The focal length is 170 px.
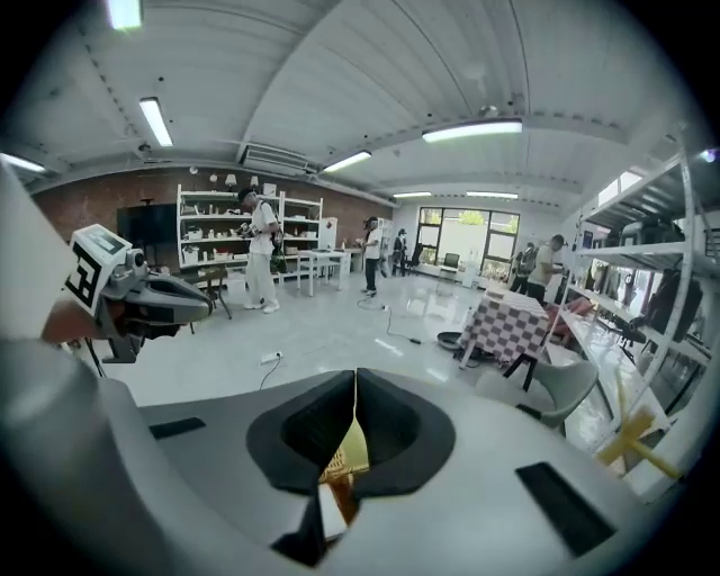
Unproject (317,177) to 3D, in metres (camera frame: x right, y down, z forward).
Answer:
(-1.045, -2.755, 3.883)

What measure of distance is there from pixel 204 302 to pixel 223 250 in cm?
361.9

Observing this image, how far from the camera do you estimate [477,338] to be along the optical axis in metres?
1.342

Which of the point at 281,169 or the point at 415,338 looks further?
the point at 281,169

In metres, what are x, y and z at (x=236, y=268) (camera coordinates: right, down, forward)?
(-2.459, -0.319, 2.995)

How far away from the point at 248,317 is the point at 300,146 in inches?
127.14

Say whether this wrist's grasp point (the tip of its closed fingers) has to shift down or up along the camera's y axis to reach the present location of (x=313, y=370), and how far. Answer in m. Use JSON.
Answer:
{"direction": "down", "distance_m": 0.726}

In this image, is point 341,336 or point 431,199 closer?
point 341,336

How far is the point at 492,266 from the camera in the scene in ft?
14.914

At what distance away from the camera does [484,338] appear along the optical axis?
1299 millimetres

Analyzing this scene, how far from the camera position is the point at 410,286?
4.349m

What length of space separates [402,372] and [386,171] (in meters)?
4.354

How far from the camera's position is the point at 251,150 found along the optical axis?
2.285 m

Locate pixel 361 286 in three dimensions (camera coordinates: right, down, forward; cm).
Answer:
(7.7, 5.3, 399.6)

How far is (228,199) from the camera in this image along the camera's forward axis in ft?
8.885

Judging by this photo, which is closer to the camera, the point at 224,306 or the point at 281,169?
the point at 224,306

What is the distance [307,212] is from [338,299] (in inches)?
101.52

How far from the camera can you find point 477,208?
4377mm

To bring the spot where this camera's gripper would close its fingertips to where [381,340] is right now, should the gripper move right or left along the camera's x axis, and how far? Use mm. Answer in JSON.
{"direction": "right", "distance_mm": 289}

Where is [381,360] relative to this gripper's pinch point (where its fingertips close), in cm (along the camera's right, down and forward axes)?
(24.3, 71.8, 150.4)

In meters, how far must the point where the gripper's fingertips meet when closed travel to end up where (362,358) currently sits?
1.672

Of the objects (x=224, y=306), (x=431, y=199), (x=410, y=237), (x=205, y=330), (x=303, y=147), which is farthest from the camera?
(x=410, y=237)

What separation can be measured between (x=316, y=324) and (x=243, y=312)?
115.3cm

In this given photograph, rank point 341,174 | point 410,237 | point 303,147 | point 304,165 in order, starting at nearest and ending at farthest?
1. point 303,147
2. point 304,165
3. point 341,174
4. point 410,237

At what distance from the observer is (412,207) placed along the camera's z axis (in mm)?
5683

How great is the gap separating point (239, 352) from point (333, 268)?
11.521 ft

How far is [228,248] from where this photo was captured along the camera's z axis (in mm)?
2927
